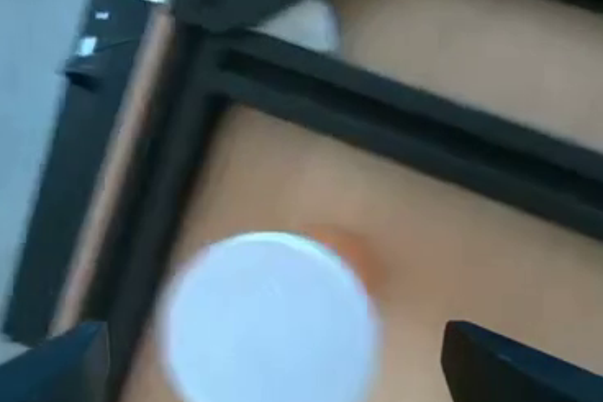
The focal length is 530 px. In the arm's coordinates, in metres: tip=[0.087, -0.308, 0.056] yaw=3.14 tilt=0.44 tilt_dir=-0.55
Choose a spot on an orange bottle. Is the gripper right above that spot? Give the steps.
Orange bottle: at (272, 358)
Spot straight below the gripper: (282, 336)
Gap right in the image ≈ -0.002 m
Gap up in the image ≈ -0.005 m
Image right, in the arm's axes = (cos(yaw), sin(yaw)) = (cos(3.14), sin(3.14)) = (-1.000, 0.002)
Image up, in the arm's axes = (-sin(yaw), cos(yaw)) = (-0.002, -1.000)
Move = gap right × image right + gap up × image up = -0.002 × (-1.000, 0.002) + (-0.005) × (-0.002, -1.000) = (0.002, 0.005) m
Goal = tip + move = (0.087, -0.308) + (0.002, 0.005) = (0.089, -0.303) m
Distance to move = √(0.002² + 0.005²) = 0.005 m
Lined up (within 0.02 m)? 0.005 < 0.02, so yes
